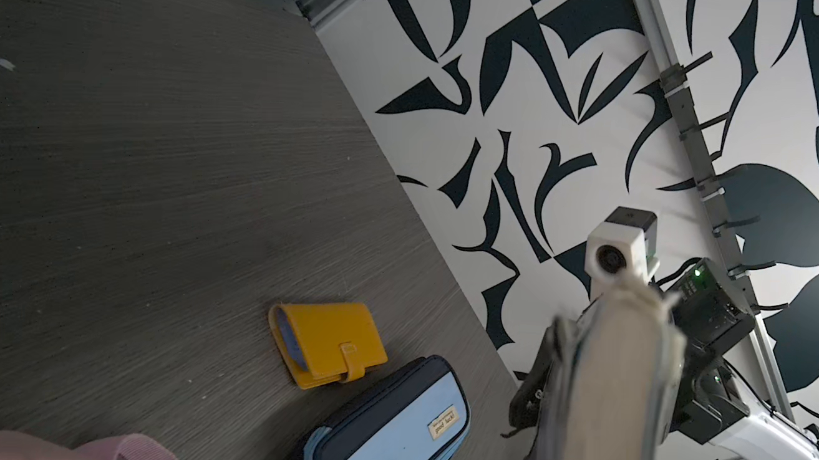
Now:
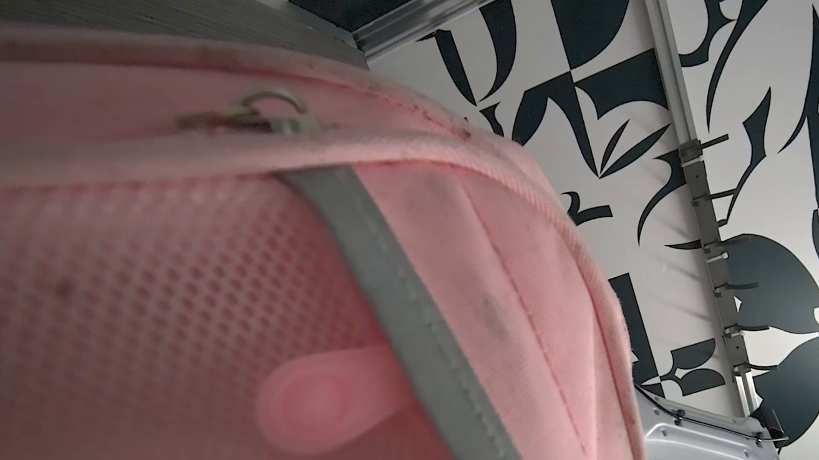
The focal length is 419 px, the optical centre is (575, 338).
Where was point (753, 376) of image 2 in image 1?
[763, 318]
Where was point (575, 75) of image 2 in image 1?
[538, 10]
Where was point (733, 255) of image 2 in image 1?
[730, 189]
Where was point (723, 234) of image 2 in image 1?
[717, 167]
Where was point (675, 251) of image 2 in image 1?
[668, 193]
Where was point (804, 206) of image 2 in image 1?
[806, 124]
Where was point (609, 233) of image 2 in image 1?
[595, 183]
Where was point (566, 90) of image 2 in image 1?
[530, 30]
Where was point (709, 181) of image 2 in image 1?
[697, 110]
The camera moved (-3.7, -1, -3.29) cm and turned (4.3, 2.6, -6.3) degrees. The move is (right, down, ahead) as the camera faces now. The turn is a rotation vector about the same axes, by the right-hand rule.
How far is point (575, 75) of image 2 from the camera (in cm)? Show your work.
Same point in image 1: (538, 10)
Lens distortion: small, but non-square pixels can throw off triangulation
Depth: about 68.0 cm
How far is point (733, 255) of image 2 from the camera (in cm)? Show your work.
Same point in image 1: (730, 189)
Lens distortion: small, but non-square pixels can throw off triangulation
Depth: about 73.9 cm
